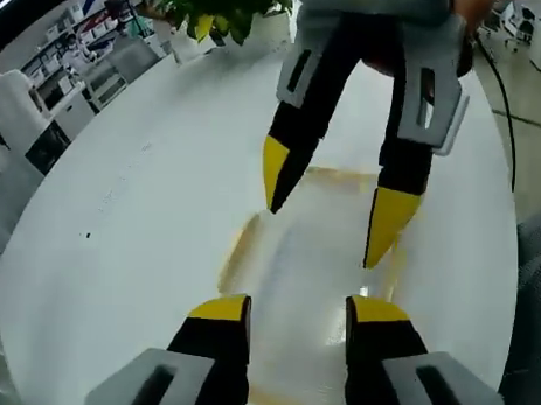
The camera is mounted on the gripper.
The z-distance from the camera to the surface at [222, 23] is 0.435 m.
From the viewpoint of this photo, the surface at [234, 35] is 0.466 m away.
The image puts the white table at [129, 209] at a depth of 0.360 m.
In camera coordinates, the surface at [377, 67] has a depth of 0.127 m.
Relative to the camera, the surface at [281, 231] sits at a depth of 0.264 m.
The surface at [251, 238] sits 0.266 m from the camera.
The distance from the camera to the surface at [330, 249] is 0.237 m.
